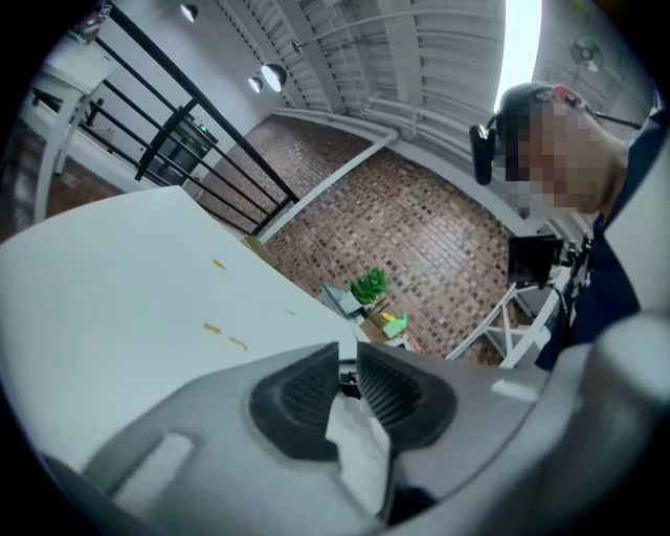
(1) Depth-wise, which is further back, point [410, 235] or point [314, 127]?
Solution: Point [314, 127].
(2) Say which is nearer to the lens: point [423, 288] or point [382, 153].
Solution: Point [423, 288].
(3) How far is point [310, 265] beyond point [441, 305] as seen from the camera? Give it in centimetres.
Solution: 48 cm.
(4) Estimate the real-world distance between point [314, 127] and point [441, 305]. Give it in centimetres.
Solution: 364 cm.
